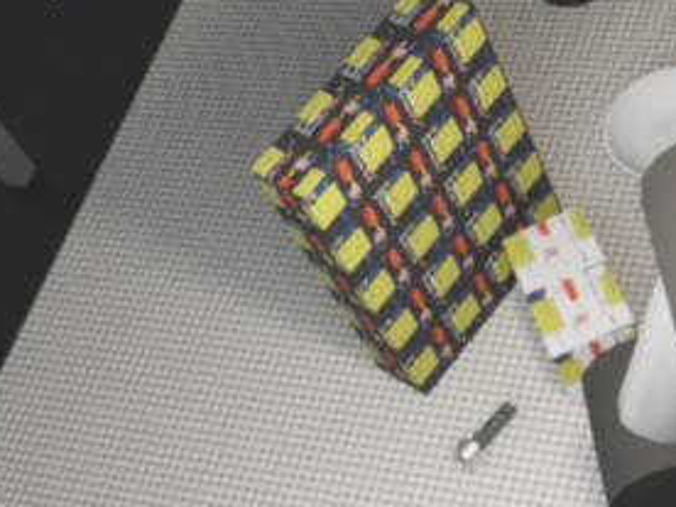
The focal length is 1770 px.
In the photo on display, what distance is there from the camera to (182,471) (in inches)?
59.38

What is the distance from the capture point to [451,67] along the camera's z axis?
1.31 meters

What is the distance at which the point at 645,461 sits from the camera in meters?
1.14

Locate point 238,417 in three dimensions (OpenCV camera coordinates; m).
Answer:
(-0.083, 0.138, 1.519)

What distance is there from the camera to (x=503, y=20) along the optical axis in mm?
1672

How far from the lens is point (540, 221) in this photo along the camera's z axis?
148.4cm

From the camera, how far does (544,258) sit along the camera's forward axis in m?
1.41

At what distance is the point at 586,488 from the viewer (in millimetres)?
1366

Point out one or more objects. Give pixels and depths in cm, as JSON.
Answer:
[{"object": "box", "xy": [569, 292], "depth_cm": 137.9}, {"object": "bolt", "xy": [483, 437], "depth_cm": 140.2}]

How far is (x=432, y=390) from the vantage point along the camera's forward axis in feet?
4.81

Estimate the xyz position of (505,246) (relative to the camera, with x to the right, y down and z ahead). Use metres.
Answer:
(0.135, -0.006, 1.426)
